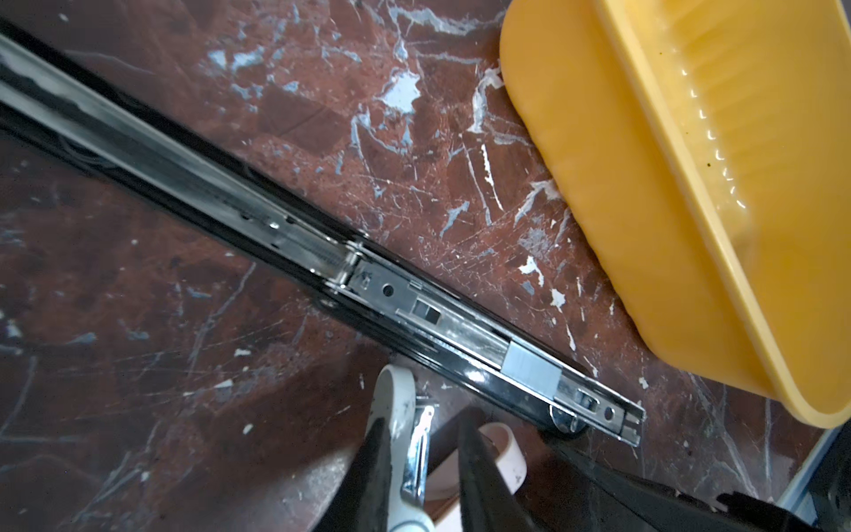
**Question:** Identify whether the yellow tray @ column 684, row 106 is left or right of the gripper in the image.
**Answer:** Right.

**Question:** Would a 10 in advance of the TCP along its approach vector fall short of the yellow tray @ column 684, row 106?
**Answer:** No.

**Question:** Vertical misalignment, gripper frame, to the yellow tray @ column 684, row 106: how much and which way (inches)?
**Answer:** 3.4 in up.

